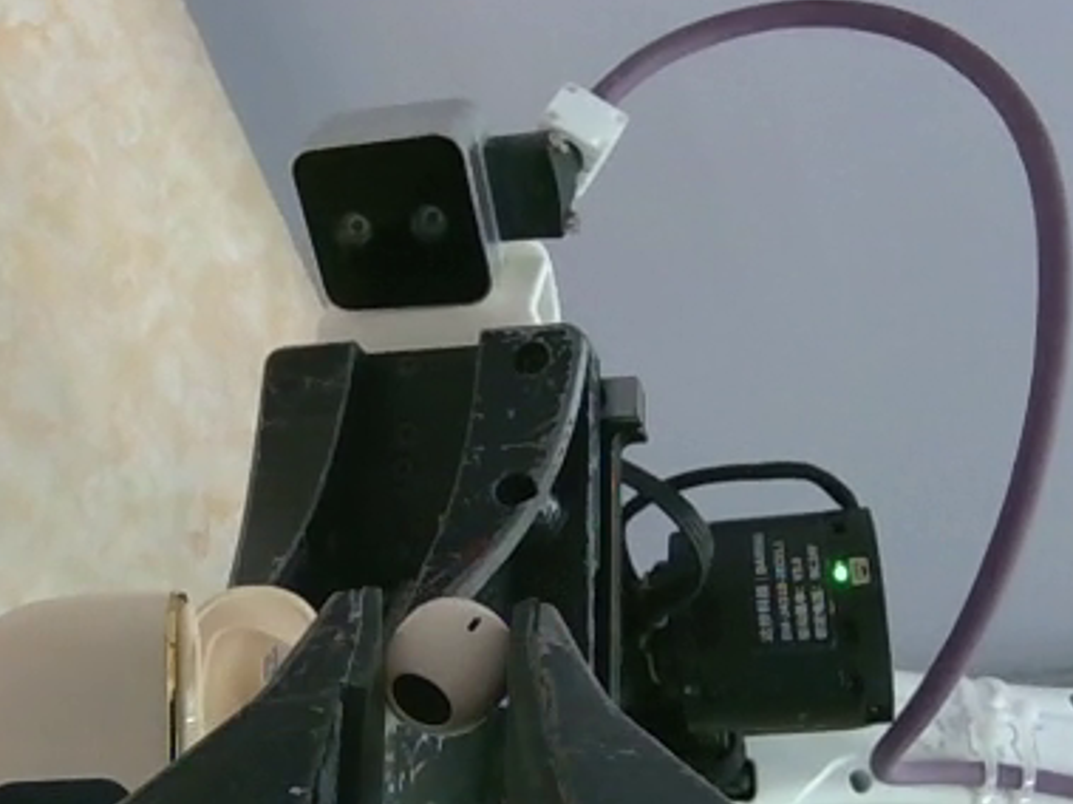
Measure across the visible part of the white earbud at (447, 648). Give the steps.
Real size ≈ 1.6 cm
Endpoints: (442, 732), (450, 599)
Apparent size = sqrt((450 - 442)^2 + (732 - 599)^2) = 133 px
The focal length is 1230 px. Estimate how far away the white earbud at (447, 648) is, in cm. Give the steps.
Depth = focal length * real size / apparent size = 1230 * 1.6 / 133 = 14.8 cm
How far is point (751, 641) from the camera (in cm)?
30.0
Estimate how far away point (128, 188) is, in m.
0.54
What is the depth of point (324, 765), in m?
0.10
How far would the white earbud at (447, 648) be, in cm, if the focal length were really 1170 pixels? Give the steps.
Depth = focal length * real size / apparent size = 1170 * 1.6 / 133 = 14.1 cm
